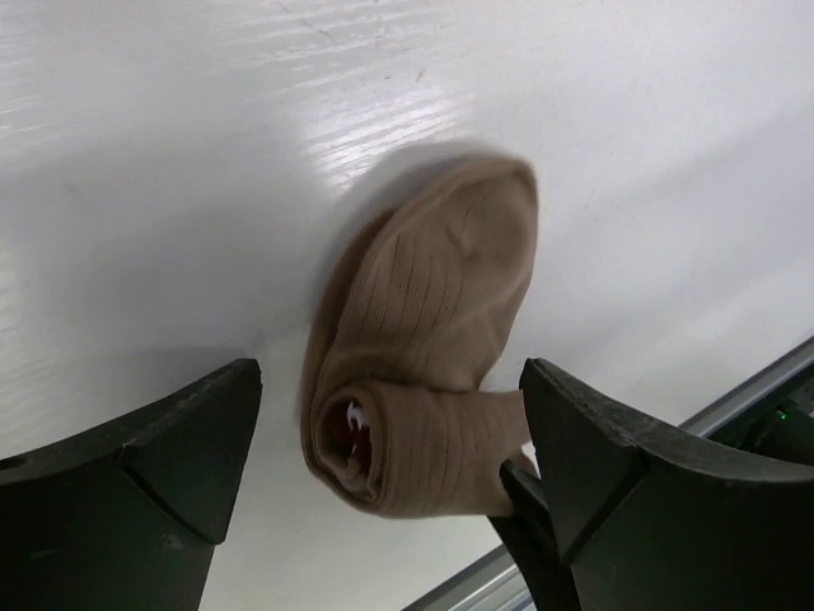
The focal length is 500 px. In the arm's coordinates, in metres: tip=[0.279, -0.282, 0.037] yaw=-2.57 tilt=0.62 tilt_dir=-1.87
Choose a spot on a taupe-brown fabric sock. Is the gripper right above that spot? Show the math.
Taupe-brown fabric sock: pixel (422, 298)
Going straight down, the gripper lands at: (367, 340)
Gap right in the image ≈ 0.019 m
Gap up in the image ≈ 0.011 m
Image right, in the arm's axes = (cos(yaw), sin(yaw)) = (cos(-2.57), sin(-2.57)) = (-0.841, -0.541)
Image up, in the arm's axes = (-sin(yaw), cos(yaw)) = (0.541, -0.841)
Move = gap right × image right + gap up × image up = 0.019 × (-0.841, -0.541) + 0.011 × (0.541, -0.841) = (-0.010, -0.020) m
Goal = tip + move = (0.279, -0.282) + (-0.010, -0.020) = (0.269, -0.302) m
Distance to move = √((-0.010)² + (-0.020)²) = 0.022 m
Lined up (within 0.02 m)? 0.022 ≥ 0.02, so no
